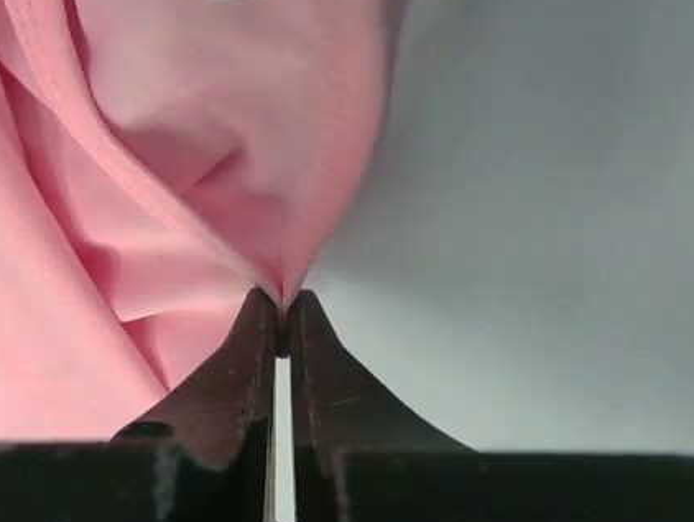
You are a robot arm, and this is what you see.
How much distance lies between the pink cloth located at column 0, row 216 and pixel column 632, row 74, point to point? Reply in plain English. 18.1cm
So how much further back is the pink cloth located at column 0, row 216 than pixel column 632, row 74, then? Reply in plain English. Looks like 8.8cm.
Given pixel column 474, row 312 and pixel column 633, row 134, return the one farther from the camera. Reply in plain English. Farther: pixel column 474, row 312
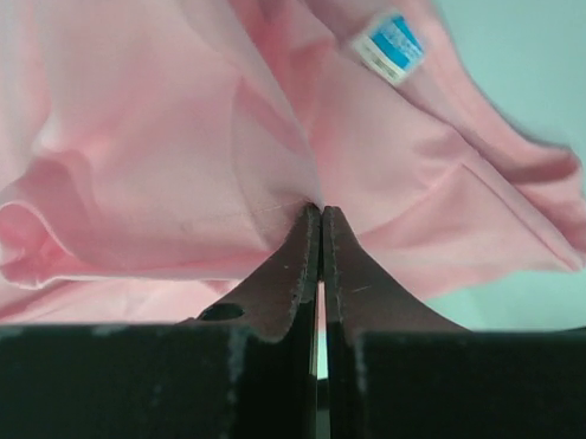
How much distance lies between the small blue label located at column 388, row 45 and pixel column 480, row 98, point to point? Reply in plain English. 4.6cm
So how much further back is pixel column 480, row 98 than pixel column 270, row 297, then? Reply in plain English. Looks like 10.6cm.
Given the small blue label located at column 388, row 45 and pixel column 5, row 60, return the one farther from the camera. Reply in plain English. Farther: pixel column 5, row 60
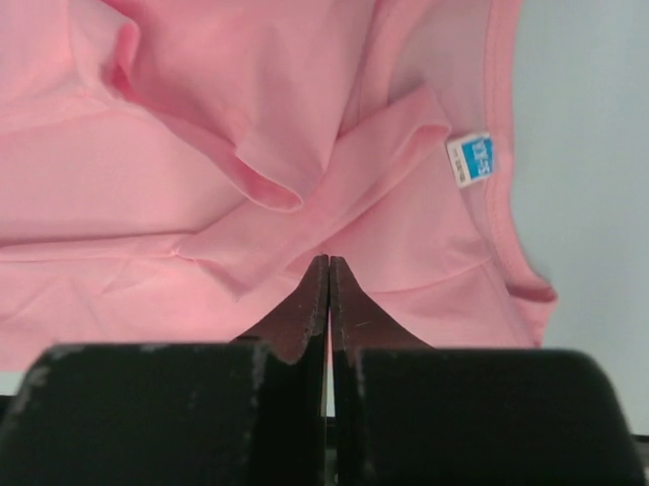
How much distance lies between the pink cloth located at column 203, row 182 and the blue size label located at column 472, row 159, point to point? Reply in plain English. 15.4cm
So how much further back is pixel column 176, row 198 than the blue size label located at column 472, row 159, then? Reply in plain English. Looks like 3.7cm.
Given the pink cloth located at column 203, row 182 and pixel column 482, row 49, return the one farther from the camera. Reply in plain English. Farther: the pink cloth located at column 203, row 182
